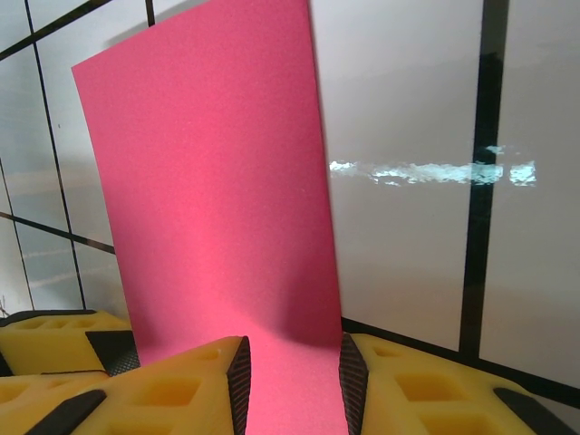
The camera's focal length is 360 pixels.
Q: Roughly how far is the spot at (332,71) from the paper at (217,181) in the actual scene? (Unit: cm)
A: roughly 4.6 centimeters
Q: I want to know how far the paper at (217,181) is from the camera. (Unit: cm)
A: I'd estimate 10.6 centimeters.
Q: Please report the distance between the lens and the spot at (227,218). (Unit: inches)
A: 4.2 inches.
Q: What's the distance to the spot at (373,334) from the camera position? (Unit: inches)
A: I'd say 3.5 inches.
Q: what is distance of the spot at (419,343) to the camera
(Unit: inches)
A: I'd estimate 3.2 inches.
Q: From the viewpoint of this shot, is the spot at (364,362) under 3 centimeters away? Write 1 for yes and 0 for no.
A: 0
